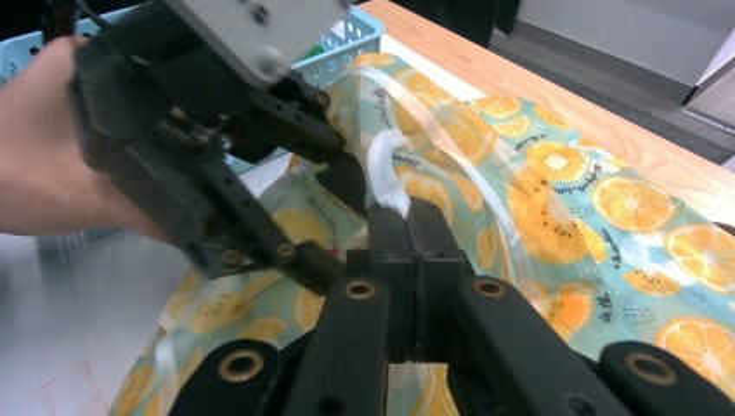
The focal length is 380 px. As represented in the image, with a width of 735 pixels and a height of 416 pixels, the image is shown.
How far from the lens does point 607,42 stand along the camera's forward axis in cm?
142.3

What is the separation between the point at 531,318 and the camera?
62 mm

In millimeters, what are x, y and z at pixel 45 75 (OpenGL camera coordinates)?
(-99, 41, -115)

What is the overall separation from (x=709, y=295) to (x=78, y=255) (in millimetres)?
433

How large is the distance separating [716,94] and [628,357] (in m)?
1.813

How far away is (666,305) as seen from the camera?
0.229 meters

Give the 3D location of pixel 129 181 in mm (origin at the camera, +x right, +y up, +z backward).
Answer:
(-76, 8, -119)

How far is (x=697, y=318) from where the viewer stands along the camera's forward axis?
8.79 inches

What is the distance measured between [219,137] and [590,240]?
0.248 metres

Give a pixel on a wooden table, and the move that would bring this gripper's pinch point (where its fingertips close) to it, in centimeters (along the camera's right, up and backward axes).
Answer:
(520, 78), offset (16.8, 15.5, -31.9)

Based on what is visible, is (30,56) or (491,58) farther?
(491,58)

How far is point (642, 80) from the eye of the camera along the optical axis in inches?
54.26

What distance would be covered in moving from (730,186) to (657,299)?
0.169m

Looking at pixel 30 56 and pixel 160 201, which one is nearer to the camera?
pixel 160 201

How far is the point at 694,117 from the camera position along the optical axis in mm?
1298

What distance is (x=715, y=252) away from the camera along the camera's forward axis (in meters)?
0.248

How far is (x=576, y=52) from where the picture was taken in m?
1.526

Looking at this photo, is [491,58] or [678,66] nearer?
[491,58]
